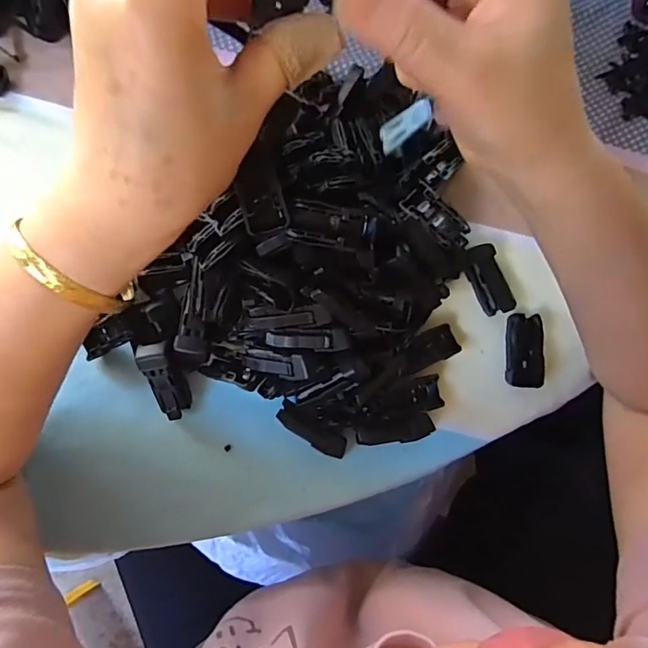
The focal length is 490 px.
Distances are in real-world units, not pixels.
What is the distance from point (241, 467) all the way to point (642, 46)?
42.2cm

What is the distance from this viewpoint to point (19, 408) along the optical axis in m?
0.234

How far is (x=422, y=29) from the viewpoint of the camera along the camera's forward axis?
0.538 feet

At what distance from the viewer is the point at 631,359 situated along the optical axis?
0.891 ft

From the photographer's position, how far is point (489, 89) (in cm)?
17.3

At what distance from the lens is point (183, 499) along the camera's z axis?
29.3 cm

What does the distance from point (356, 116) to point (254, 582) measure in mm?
408

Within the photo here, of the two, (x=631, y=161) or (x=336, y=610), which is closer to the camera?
(x=336, y=610)

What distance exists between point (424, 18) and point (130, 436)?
0.872ft

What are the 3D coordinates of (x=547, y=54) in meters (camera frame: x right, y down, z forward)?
(0.078, -0.093, 0.176)

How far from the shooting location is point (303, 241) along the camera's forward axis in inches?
9.41

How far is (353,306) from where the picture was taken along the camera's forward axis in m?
0.245

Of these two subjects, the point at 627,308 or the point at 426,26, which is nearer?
the point at 426,26

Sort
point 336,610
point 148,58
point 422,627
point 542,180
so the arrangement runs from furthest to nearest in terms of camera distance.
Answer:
point 336,610
point 422,627
point 542,180
point 148,58

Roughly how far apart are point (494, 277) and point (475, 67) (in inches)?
6.59

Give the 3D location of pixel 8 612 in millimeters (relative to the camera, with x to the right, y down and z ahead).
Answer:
(-130, 119, 192)

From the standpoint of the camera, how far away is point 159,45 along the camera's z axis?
148mm

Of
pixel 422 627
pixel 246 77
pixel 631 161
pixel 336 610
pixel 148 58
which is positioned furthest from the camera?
pixel 631 161

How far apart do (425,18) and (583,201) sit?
10.4 cm

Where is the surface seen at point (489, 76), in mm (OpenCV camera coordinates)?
(56, -83, 170)

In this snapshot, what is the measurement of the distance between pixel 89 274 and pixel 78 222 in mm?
20

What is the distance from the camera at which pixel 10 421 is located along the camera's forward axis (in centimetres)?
23.4
